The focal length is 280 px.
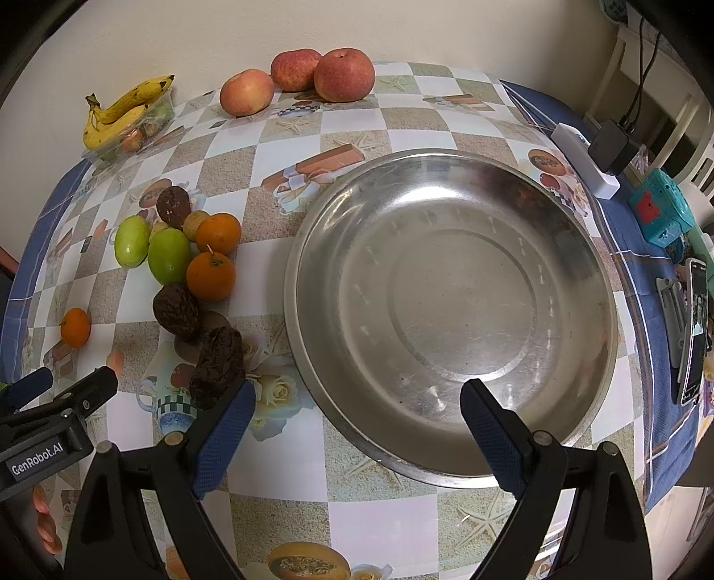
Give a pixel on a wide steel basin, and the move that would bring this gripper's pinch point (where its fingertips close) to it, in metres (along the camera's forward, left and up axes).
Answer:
(451, 312), offset (0.044, -0.062, 0.033)

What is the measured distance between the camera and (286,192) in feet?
0.704

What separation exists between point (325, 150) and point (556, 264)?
22.6cm

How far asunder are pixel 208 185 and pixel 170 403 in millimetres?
203

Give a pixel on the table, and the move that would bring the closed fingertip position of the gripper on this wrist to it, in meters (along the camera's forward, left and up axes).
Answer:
(286, 473), offset (0.012, 0.043, -0.065)

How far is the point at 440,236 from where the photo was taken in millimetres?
194

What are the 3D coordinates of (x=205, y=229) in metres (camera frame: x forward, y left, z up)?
(0.174, 0.111, 0.057)

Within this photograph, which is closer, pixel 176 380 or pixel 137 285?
pixel 176 380

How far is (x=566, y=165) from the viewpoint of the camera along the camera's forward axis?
21.3 cm

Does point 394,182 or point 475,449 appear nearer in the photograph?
point 475,449

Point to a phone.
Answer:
[694, 330]

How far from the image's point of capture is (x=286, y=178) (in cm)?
21.9

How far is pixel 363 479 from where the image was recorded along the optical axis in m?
0.139

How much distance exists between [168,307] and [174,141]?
291 mm

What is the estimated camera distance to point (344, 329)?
16.8cm

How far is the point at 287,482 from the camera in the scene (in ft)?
0.455

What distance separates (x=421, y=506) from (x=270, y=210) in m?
0.242

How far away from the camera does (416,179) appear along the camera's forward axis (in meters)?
0.194

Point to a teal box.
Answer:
[661, 210]

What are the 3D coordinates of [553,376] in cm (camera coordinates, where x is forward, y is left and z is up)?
(15.2, -13.9, -4.9)

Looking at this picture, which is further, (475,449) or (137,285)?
(137,285)

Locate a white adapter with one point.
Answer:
(585, 167)
